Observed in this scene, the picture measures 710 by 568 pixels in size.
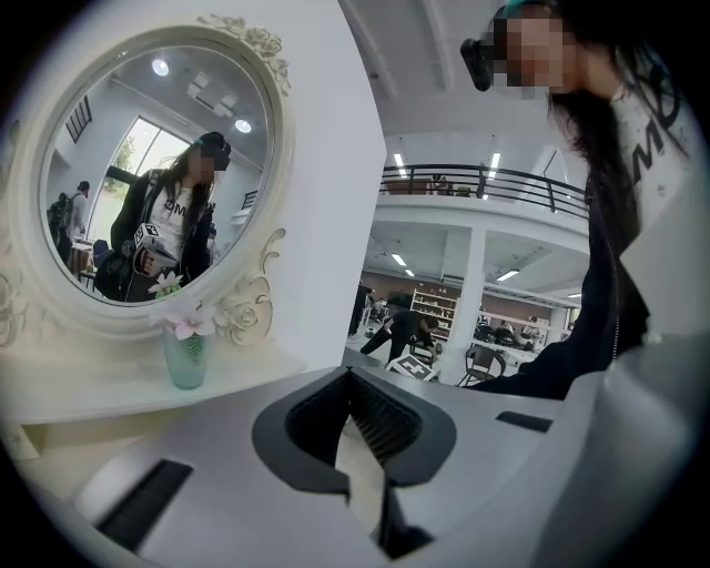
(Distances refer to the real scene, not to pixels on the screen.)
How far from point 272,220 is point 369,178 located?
2.171 ft

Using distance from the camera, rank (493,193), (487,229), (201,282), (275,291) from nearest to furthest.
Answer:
(201,282) < (275,291) < (487,229) < (493,193)

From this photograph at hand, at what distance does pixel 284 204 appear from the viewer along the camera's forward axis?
0.370m

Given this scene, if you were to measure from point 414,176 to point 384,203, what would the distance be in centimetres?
90.4

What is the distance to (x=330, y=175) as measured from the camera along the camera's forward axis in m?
0.499

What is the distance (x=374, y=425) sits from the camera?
0.076 metres

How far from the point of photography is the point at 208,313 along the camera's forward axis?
0.867 feet

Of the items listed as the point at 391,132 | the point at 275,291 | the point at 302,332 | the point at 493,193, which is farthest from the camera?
the point at 391,132

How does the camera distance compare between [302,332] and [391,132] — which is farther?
[391,132]

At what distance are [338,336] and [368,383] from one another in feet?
2.543

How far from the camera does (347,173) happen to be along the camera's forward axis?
0.594 meters

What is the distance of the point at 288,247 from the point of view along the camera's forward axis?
0.419m

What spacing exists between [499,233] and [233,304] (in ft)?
9.690

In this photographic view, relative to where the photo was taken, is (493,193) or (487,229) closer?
(487,229)

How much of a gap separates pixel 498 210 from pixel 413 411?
292.0cm

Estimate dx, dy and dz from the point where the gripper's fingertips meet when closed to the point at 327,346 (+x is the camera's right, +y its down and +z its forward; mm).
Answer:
(-121, 226, 618)

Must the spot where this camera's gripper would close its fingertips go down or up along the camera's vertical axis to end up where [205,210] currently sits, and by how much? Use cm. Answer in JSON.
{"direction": "up", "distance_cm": 20.1}

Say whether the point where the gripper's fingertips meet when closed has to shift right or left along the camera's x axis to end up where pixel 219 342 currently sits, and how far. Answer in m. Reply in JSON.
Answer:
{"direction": "left", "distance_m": 0.288}

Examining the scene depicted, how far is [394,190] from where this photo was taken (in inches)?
109.11

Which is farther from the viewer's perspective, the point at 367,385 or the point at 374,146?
the point at 374,146

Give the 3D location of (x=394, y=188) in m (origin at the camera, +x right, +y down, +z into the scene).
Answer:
(0.784, -1.831, 2.852)

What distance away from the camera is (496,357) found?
163.2 cm

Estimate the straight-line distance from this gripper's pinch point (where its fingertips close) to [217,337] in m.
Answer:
0.342

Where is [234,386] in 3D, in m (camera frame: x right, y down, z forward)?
(-0.209, 0.181, 0.234)

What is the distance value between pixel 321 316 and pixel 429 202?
8.272 feet

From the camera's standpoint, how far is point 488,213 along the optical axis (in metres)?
1.916

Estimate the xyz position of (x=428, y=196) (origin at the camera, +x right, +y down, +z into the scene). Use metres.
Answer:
(1.183, -1.376, 2.304)
